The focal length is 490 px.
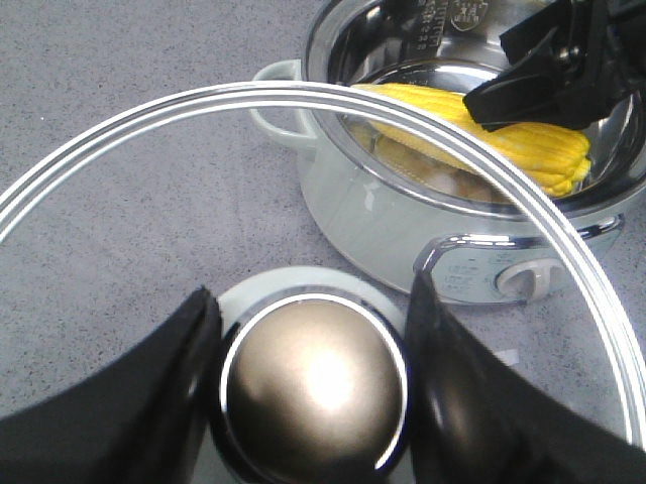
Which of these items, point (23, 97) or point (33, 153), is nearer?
point (33, 153)

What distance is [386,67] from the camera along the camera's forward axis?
1.393 feet

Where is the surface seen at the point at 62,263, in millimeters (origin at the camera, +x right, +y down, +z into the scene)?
(-207, 35, 394)

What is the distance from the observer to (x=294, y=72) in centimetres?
33.5

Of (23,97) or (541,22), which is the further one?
(23,97)

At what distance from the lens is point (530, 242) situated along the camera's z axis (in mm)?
273

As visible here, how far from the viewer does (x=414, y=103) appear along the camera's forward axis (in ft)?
1.198

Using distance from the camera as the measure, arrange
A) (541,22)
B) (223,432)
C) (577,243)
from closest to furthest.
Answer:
(223,432) < (577,243) < (541,22)

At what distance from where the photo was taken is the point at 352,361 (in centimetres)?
10.2

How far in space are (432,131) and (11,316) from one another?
0.346 m

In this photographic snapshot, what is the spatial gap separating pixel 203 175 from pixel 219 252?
0.264 feet

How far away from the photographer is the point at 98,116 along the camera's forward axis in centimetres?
47.7

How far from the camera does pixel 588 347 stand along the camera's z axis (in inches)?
14.24

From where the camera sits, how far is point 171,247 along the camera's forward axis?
15.81 inches

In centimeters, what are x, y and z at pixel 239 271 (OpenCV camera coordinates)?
(-6.6, 4.1, 39.0)

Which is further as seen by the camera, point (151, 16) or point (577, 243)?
point (151, 16)

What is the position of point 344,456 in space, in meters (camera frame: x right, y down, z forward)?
(0.004, 0.045, 0.094)

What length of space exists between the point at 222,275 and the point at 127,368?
0.312 m

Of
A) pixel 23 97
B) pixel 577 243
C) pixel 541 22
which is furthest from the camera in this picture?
pixel 23 97

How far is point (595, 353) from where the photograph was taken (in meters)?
0.359

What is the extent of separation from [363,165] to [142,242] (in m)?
0.218

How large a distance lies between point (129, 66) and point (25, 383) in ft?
1.051

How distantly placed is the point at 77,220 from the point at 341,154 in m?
0.254
